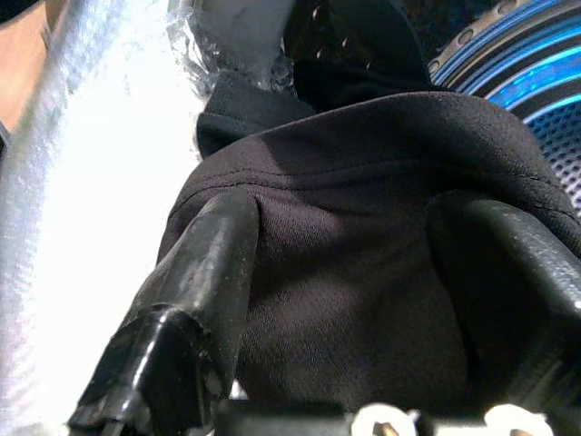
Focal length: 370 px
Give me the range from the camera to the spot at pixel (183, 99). 16.8 centimetres.
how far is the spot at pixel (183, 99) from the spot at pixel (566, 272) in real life 15.7 centimetres.
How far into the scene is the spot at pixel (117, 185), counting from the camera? 16.7 centimetres.
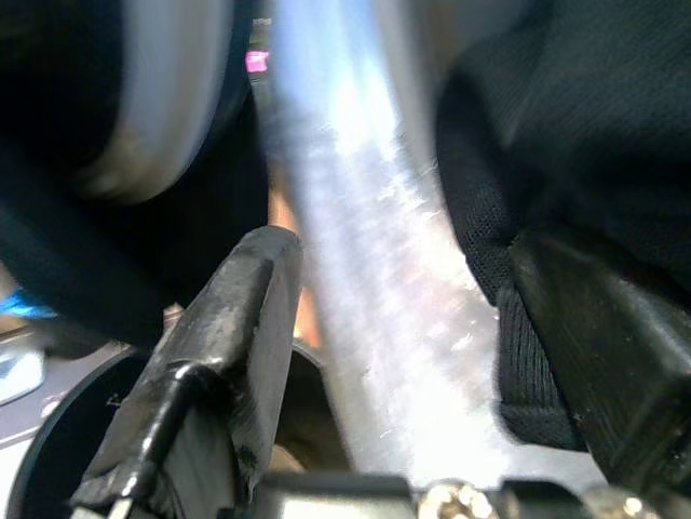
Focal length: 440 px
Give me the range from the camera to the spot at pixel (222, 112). 20.6 centimetres.
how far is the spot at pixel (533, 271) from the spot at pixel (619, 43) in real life 4.3 centimetres.
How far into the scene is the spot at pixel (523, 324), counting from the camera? 9.2 centimetres.
